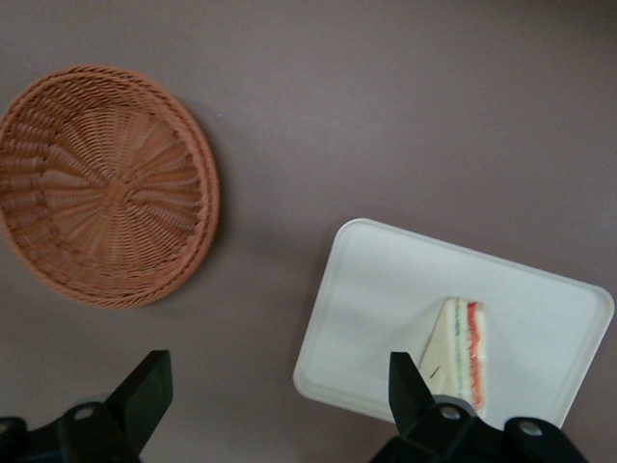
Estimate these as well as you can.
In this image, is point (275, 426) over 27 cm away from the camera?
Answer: Yes
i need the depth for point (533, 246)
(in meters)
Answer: Close to 0.48 m.
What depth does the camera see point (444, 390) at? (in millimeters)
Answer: Approximately 450 mm.
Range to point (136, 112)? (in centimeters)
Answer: Point (136, 112) sits about 47 cm away.
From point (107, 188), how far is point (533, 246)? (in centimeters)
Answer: Roughly 56 cm.
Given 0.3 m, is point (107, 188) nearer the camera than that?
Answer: No
